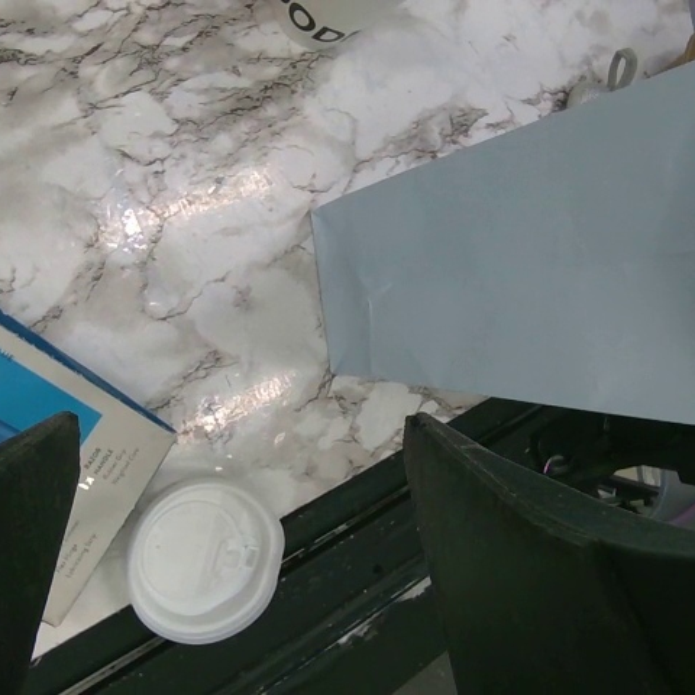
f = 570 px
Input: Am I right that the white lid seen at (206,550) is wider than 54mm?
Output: Yes.
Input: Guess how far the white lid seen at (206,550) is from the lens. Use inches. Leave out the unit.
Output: 13
